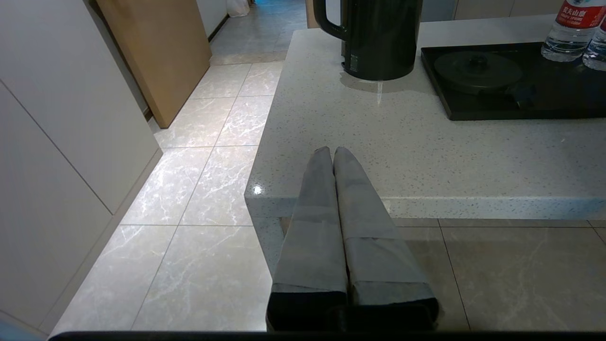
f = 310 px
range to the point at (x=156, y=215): 1552mm
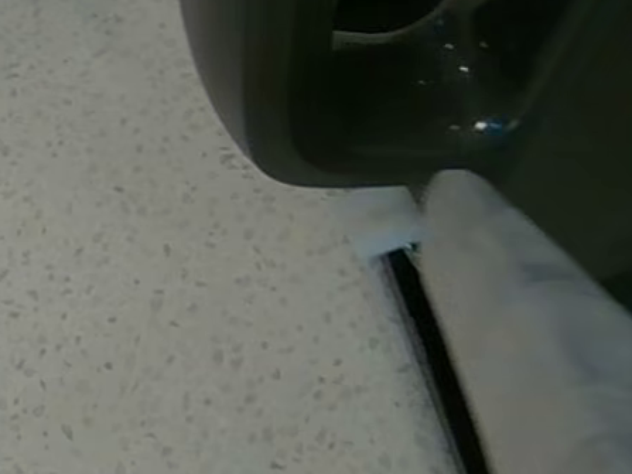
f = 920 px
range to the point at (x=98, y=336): 255mm
